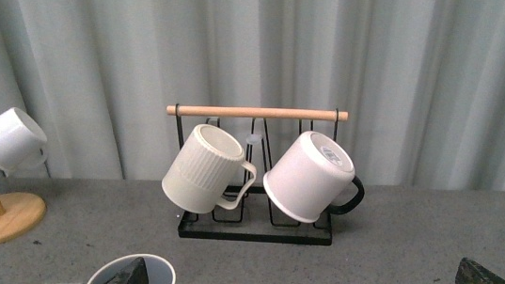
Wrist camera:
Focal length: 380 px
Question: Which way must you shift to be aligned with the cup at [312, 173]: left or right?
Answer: Right

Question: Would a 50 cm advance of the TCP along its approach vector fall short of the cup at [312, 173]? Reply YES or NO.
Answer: NO

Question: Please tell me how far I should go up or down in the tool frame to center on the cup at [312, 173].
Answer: 14.5 cm down

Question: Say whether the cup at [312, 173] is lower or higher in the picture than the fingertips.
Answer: Higher

